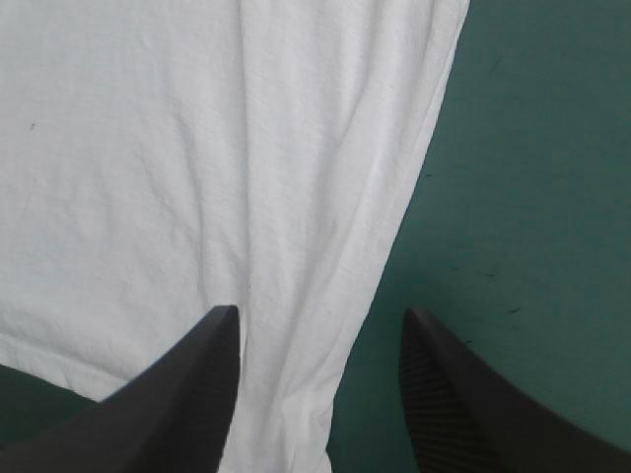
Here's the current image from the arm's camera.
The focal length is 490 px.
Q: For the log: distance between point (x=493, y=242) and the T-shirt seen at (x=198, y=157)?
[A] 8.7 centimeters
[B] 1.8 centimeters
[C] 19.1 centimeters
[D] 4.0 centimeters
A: C
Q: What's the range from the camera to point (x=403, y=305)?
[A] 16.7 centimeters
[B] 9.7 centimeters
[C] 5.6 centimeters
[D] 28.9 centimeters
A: D
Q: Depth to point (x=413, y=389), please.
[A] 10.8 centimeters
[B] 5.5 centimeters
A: A
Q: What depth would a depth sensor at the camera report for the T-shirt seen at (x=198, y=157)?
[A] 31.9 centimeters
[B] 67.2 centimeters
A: A
